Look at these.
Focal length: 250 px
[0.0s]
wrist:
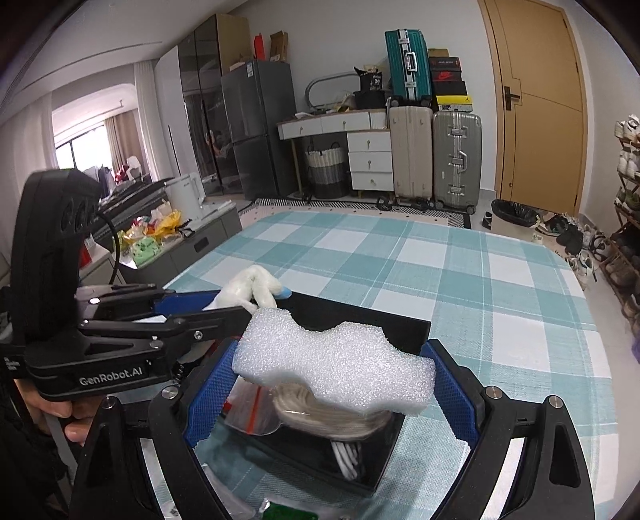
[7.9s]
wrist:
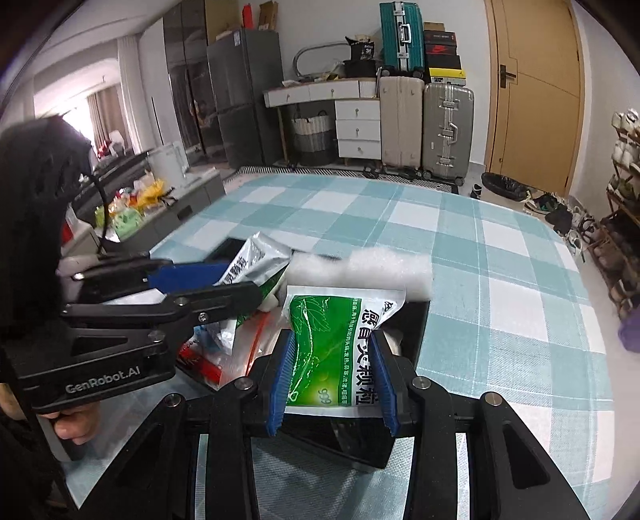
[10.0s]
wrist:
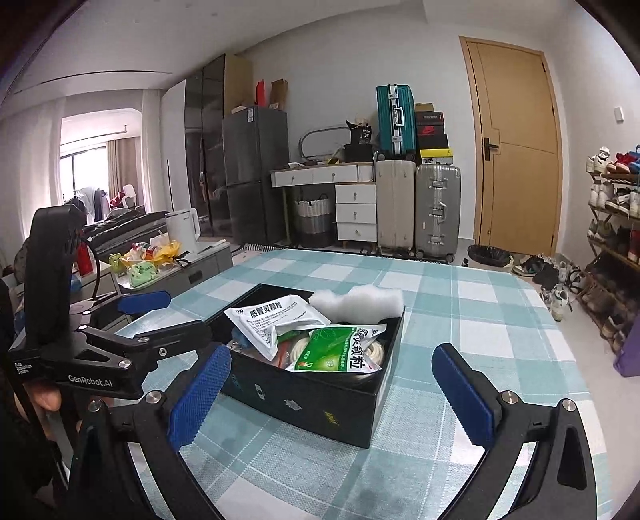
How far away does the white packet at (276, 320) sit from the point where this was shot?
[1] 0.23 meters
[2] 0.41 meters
[1] 0.23 meters
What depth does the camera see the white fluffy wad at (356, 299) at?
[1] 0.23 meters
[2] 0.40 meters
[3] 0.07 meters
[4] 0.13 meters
[1] 0.23 meters
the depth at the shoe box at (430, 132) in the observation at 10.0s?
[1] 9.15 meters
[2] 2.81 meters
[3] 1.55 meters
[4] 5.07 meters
[3] 1.55 meters
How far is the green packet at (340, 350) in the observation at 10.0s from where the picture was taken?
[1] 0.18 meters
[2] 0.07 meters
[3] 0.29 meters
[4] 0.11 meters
[1] 0.18 meters
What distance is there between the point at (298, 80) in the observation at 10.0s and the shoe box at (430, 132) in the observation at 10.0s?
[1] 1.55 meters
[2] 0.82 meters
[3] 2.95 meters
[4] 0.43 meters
[1] 1.55 meters
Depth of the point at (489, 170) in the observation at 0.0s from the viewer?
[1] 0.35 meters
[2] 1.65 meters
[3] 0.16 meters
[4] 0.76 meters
[2] 1.65 meters
